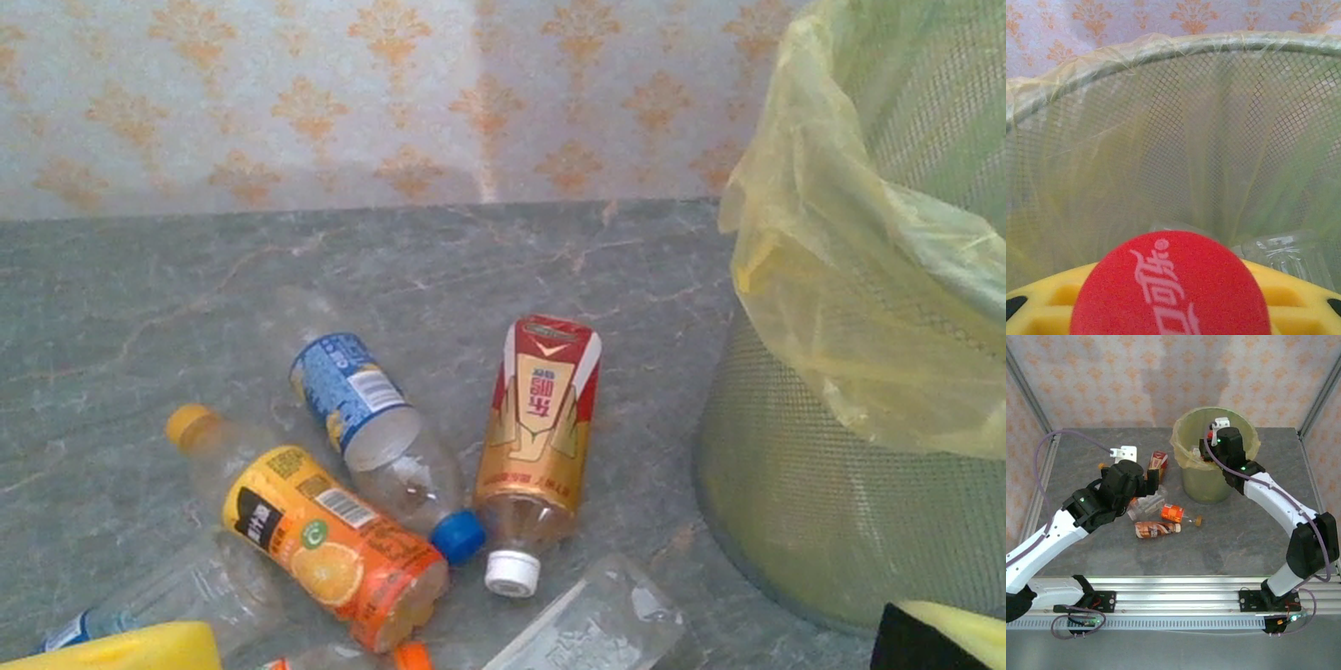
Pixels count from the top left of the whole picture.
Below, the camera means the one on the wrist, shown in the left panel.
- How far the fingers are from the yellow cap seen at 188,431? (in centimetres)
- 39.6 centimetres
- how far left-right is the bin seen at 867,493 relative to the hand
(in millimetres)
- 143 millimetres to the right
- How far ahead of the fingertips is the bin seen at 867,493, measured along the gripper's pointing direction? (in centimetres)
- 17.9 centimetres
